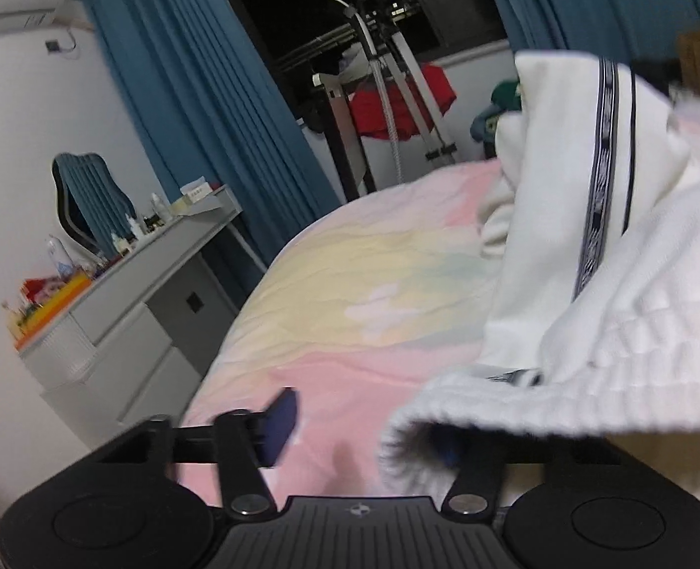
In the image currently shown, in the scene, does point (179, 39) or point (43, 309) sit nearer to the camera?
point (43, 309)

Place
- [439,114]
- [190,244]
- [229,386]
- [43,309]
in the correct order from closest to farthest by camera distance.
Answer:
1. [229,386]
2. [43,309]
3. [439,114]
4. [190,244]

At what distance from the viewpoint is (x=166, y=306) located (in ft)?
5.623

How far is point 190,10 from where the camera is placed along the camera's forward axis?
1.421m

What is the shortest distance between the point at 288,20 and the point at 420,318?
2.072 metres

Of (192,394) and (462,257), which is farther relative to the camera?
(192,394)

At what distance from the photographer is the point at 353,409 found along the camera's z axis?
25.9 cm

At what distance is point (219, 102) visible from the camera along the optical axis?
1678 mm

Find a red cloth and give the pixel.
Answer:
[397, 105]

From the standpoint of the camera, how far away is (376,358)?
296 millimetres

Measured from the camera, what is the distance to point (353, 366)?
0.979 ft

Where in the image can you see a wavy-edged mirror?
(85, 193)

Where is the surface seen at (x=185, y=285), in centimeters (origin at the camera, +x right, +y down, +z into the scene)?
(-88.7, -0.1, 188.8)

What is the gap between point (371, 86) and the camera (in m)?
1.240

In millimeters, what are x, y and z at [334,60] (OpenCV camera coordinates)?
(-112, -1503, 2178)

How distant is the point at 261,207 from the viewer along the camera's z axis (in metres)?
1.924

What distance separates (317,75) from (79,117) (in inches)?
54.30

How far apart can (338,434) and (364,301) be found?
0.497 ft

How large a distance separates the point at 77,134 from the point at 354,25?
1385mm
